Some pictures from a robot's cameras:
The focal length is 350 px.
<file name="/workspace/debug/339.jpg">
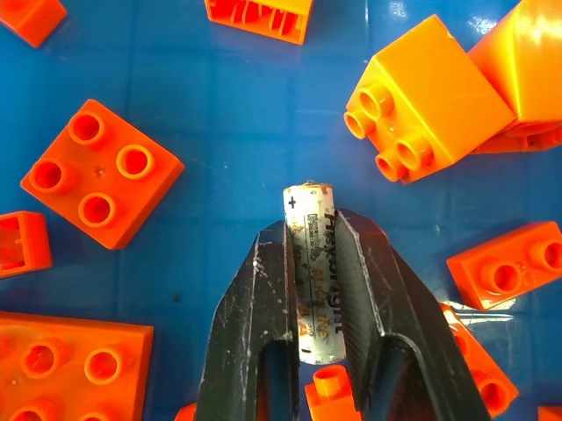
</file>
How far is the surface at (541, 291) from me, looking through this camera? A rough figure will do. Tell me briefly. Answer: Estimated at 11 cm.
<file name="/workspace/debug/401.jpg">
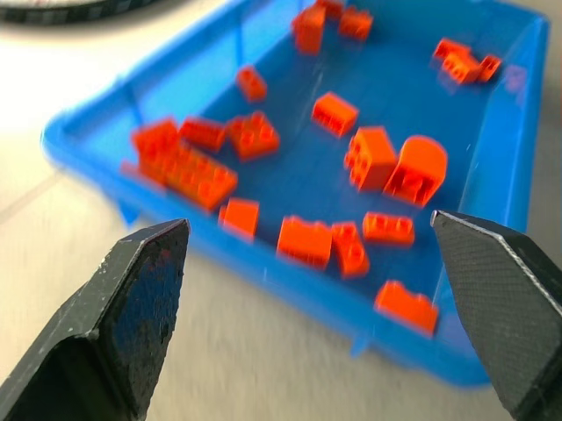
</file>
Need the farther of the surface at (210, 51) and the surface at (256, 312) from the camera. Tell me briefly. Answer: I'd go with the surface at (210, 51).
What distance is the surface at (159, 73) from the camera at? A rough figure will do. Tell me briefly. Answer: About 21 cm.
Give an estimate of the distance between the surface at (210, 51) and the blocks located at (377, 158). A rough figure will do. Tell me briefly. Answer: 14 cm or so.
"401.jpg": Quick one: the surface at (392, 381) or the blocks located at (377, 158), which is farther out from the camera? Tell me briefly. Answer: the blocks located at (377, 158)
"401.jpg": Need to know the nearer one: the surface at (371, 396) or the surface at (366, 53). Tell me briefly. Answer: The closer one is the surface at (371, 396).
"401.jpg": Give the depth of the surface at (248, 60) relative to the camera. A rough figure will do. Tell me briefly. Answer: Its depth is about 30 cm.
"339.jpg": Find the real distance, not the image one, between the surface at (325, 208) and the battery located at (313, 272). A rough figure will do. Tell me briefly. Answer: Roughly 2 cm in a straight line.
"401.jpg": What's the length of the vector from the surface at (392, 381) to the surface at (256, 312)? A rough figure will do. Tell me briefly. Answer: 8 cm
